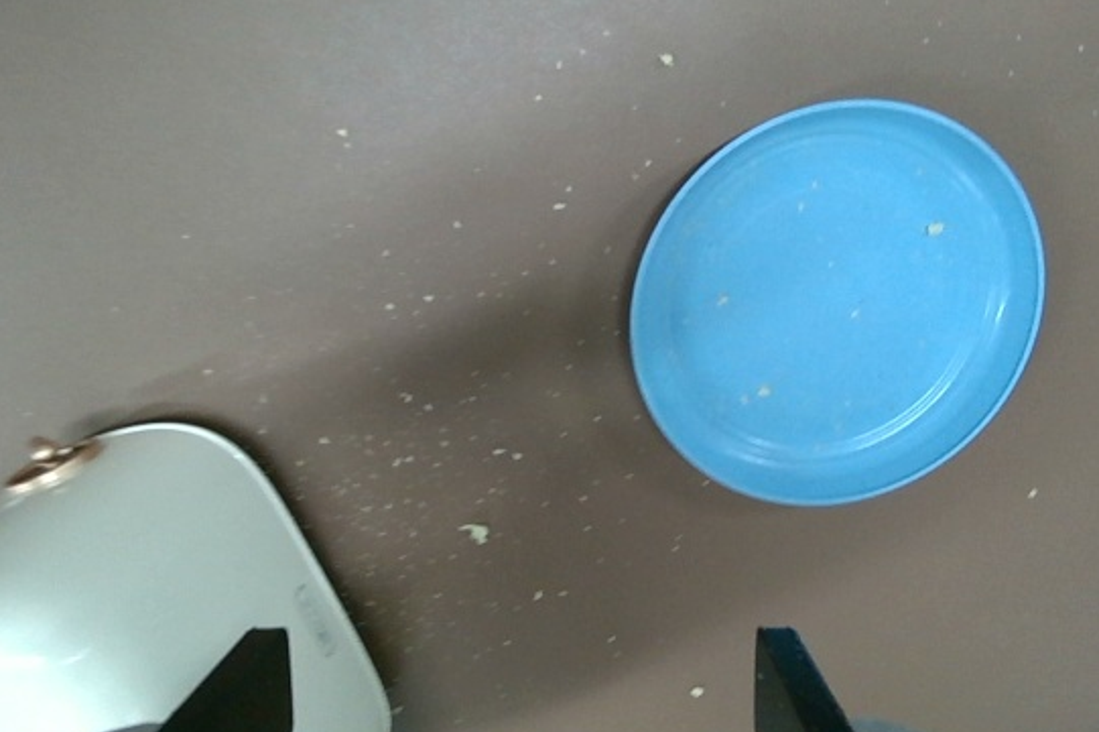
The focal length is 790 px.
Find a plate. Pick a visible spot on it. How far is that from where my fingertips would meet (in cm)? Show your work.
Where the fingertips would meet: at (526, 644), depth ≈ 16.4 cm
Plate: at (837, 295), depth ≈ 38.7 cm
Forward = object depth − fingertip depth = 38.7 − 16.4 = 22.3 cm
Right of the fingertips ≈ 13.9 cm
Down from the fingertips ≈ -8.7 cm
Straight-line distance = √(forward² + right² + down²) = √(22.3² + 13.9² + (-8.7)²) = 27.7 cm
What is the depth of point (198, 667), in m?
0.287
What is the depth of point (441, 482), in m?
0.408
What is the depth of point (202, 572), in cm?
31.2
